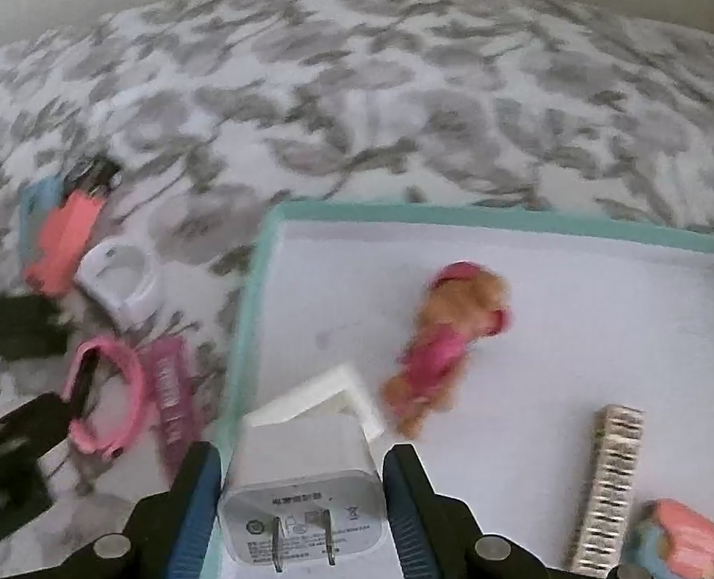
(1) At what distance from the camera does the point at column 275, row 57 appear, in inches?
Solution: ~13.9in
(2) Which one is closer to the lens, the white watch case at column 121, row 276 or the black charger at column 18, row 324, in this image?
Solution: the black charger
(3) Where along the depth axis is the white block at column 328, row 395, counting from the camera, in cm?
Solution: ~20.1cm
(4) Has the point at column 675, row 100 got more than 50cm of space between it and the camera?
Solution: nope
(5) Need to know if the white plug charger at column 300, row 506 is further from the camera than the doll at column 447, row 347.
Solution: nope
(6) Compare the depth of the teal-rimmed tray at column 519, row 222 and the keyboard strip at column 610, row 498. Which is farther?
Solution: the teal-rimmed tray
